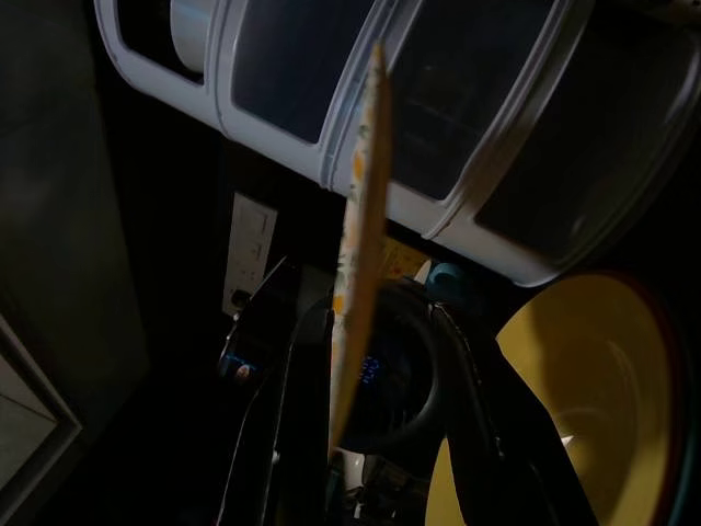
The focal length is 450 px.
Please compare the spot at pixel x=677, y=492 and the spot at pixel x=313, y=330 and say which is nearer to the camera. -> spot at pixel x=313, y=330
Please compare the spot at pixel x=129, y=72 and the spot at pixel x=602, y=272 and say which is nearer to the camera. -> spot at pixel x=602, y=272
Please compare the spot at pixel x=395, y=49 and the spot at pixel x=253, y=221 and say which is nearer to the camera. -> spot at pixel x=395, y=49
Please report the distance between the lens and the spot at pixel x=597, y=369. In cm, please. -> 22.9
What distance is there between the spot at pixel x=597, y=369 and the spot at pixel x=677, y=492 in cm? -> 8.4
